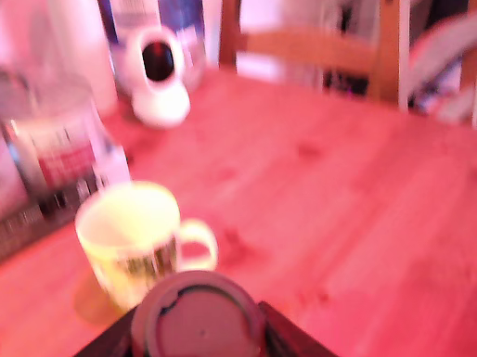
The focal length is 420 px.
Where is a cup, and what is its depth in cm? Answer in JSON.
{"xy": [131, 233], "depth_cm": 38.7}
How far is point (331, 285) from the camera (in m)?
0.367
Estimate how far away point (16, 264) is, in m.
0.421
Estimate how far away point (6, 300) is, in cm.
38.7
